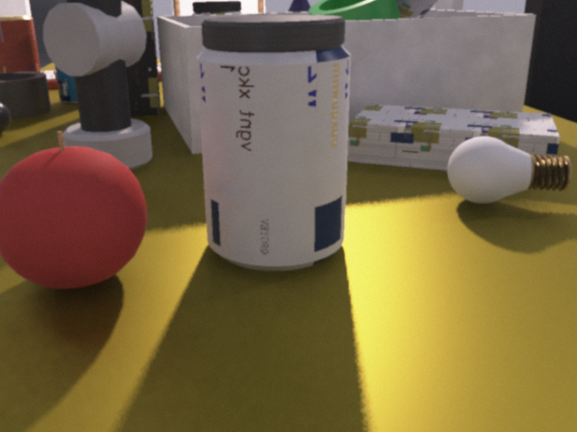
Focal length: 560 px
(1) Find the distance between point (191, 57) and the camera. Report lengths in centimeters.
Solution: I'd estimate 51.4 cm.
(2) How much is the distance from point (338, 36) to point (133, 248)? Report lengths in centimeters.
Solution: I'd say 15.5 cm.
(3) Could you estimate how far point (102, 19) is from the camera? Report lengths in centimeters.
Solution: About 44.6 cm from the camera.
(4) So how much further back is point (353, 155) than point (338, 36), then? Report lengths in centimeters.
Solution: Around 22.3 cm, I think.
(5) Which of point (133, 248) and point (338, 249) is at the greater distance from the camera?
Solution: Point (338, 249) is the more distant one.
